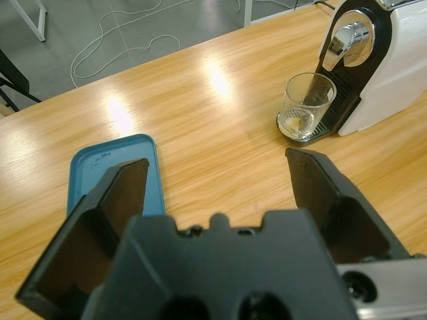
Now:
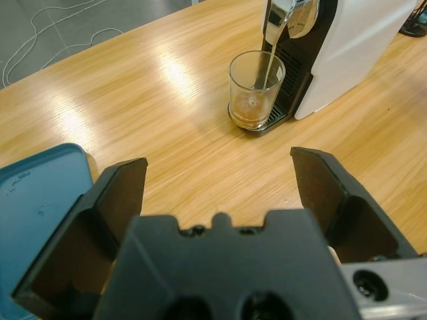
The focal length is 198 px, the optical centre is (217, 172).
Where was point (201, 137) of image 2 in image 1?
[249, 141]
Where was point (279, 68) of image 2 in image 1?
[331, 89]
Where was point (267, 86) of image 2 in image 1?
[317, 104]
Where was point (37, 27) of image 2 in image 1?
[104, 28]
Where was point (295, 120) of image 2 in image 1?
[338, 136]
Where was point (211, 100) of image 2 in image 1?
[261, 110]
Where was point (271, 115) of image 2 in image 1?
[316, 129]
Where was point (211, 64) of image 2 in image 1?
[264, 78]
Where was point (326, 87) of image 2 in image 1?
[372, 109]
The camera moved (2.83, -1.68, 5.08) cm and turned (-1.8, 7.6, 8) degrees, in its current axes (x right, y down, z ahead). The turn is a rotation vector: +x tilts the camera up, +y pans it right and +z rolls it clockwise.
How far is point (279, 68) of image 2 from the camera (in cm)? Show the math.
Match in image 1: (331, 89)
Lens distortion: small
Without the rotation = (331, 89) rotated by (1.8, -7.6, -8) degrees = (288, 74)
Shift in x = 288 − 279 = 9 px, too small to triangulate
Depth ≈ 26.0 cm
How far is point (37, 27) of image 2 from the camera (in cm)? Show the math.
Match in image 1: (104, 28)
Lens distortion: too large to triangulate
Depth ≈ 170.9 cm
